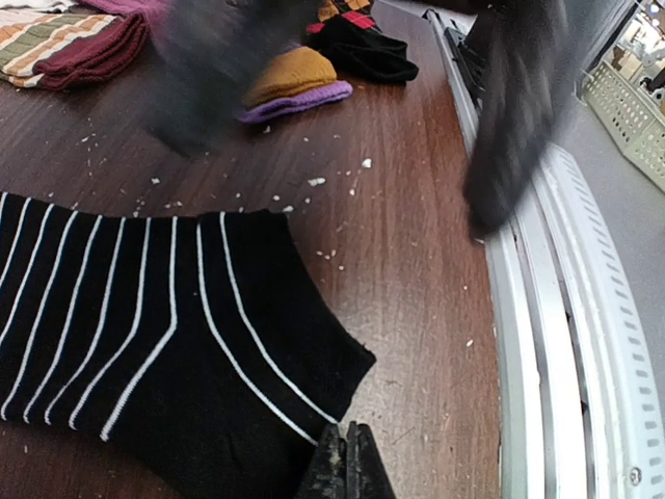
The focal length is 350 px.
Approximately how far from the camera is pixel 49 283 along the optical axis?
0.088 metres

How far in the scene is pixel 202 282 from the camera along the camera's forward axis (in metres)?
0.107

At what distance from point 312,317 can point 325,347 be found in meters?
0.011

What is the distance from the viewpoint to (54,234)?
0.096 m

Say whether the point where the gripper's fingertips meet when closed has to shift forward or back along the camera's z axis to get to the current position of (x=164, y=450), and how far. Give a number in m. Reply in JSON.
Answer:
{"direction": "back", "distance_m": 0.018}

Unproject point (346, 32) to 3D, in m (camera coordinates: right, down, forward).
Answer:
(0.003, -0.162, 0.214)

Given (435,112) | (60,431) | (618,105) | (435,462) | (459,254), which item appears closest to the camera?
(60,431)

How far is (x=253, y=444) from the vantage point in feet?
0.278

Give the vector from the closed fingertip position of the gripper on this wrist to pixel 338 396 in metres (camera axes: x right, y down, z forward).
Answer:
(-0.002, -0.010, 0.009)

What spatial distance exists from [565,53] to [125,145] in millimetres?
164

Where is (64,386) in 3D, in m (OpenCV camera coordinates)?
(-0.080, 0.037, 0.075)

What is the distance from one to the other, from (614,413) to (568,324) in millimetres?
56

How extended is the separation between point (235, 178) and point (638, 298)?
272 millimetres

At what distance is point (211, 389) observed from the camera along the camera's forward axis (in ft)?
0.294

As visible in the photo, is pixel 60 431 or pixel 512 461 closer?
pixel 60 431

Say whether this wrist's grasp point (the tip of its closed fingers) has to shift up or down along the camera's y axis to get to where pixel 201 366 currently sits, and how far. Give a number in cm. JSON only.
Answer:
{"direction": "up", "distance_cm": 2.1}

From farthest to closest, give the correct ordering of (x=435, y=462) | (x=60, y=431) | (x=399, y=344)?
(x=399, y=344) > (x=435, y=462) > (x=60, y=431)

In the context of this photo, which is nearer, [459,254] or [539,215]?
[459,254]

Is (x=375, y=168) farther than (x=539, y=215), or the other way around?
(x=539, y=215)

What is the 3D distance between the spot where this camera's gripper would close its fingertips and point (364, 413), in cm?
1.3

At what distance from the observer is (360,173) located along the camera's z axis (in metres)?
0.166

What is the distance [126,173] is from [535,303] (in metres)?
0.199

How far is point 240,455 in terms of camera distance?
0.269 ft

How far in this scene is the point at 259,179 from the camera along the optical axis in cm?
14.4

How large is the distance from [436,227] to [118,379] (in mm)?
144

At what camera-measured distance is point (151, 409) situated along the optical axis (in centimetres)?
8.0

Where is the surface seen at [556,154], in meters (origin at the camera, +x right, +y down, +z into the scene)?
(0.194, -0.095, 0.266)
